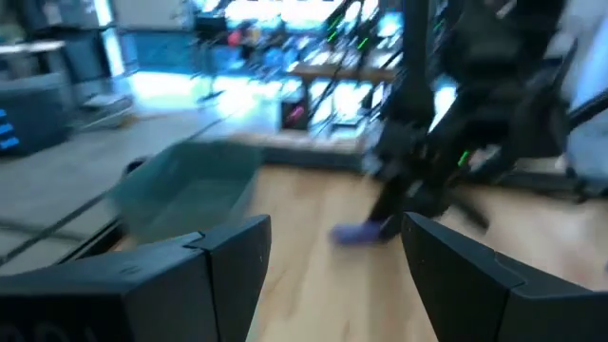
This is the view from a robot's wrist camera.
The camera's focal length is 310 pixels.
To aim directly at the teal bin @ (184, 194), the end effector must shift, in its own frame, down.
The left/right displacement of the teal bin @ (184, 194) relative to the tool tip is 205 millimetres to the left.
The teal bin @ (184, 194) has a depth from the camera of 487 millimetres.
